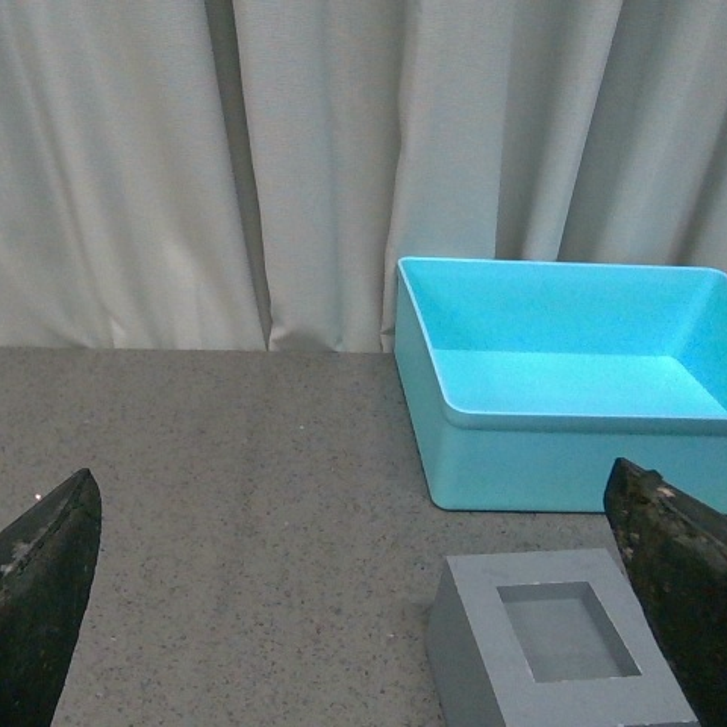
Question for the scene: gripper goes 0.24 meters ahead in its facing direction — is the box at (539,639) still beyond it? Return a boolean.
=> false
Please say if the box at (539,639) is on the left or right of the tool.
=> right
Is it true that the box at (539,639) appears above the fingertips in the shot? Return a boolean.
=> false
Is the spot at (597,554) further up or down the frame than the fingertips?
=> down
